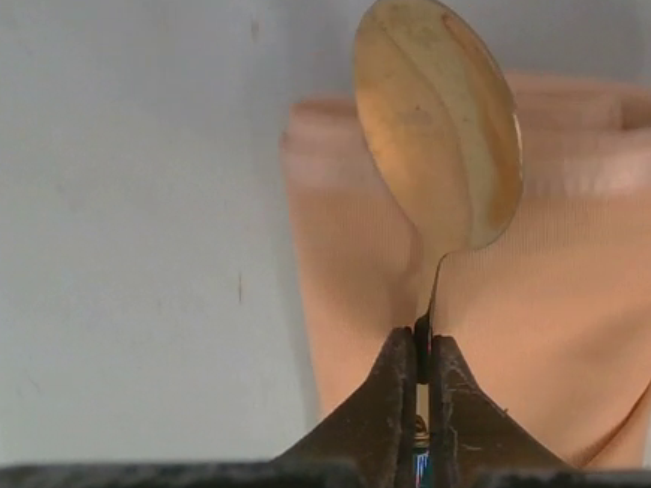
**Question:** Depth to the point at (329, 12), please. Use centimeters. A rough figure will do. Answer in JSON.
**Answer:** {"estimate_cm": 14}

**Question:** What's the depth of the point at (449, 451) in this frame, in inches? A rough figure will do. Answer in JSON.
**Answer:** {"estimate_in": 3}

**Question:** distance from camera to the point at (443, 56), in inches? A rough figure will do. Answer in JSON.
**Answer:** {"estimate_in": 5}

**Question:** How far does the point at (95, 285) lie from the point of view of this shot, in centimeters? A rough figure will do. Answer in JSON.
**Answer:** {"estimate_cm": 19}

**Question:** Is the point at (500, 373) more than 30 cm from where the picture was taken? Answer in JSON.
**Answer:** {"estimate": false}

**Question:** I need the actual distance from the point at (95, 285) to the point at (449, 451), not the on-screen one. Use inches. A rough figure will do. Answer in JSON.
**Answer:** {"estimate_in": 5}

